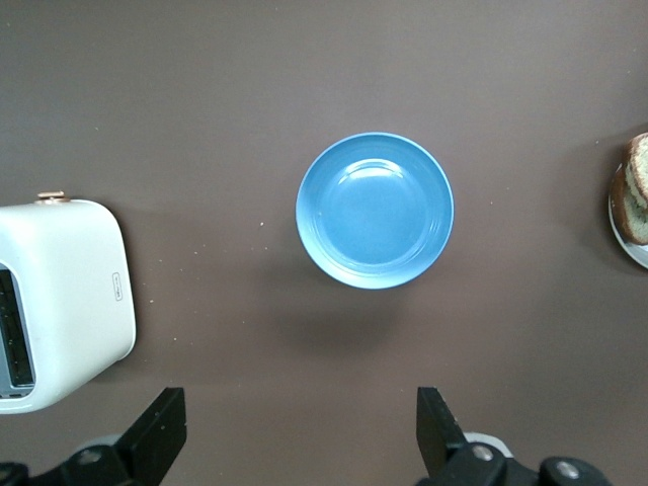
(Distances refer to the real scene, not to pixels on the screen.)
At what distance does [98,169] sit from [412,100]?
43.3cm

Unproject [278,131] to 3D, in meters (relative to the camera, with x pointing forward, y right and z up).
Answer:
(0.513, -0.063, 0.152)

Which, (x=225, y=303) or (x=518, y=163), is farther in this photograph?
(x=225, y=303)

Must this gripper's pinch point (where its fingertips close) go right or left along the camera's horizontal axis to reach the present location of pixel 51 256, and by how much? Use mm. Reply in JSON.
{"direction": "left", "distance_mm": 282}

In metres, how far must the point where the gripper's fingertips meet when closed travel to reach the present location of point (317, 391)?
0.429

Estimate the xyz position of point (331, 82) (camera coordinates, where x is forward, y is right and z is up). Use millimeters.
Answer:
(499, 5, 210)

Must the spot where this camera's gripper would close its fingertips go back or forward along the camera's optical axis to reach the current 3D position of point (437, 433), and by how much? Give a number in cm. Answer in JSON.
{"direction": "back", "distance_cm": 4.6}

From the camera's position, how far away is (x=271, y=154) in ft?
1.701

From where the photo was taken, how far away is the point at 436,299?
1.749 feet

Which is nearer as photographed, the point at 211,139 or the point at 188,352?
the point at 211,139

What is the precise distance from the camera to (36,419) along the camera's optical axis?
0.607 meters

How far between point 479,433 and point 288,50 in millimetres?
588

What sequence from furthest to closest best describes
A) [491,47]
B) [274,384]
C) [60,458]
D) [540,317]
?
[60,458], [274,384], [540,317], [491,47]

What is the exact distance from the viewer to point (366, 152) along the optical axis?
0.498 meters

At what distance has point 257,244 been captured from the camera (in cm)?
53.9

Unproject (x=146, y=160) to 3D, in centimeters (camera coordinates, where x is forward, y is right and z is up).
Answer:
(53.1, -24.6, 11.8)

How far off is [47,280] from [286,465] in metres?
0.418

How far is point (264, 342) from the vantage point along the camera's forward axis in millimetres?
561

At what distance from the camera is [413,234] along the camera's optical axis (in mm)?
512

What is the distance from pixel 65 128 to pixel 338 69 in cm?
38.0

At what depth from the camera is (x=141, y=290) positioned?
561 millimetres

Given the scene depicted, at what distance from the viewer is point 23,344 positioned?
432mm

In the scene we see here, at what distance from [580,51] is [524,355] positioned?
395 mm

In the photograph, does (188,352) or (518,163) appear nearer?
(518,163)

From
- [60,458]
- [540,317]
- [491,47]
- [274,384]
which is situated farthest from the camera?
[60,458]

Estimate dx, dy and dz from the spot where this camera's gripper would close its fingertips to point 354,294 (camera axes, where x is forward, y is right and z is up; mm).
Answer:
(376, 48, -2)

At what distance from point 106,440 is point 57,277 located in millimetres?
332
